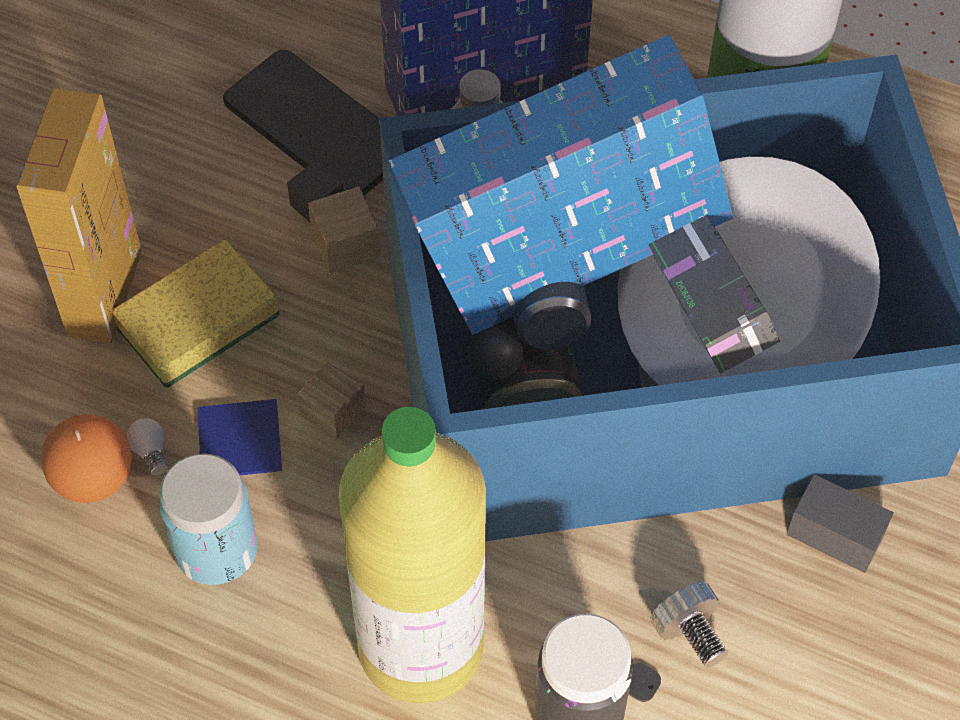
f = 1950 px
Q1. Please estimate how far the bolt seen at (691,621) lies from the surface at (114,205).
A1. 0.52m

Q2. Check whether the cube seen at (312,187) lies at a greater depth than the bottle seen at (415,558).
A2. yes

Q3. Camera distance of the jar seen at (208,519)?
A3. 1.30m

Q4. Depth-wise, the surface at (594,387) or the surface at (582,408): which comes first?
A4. the surface at (582,408)

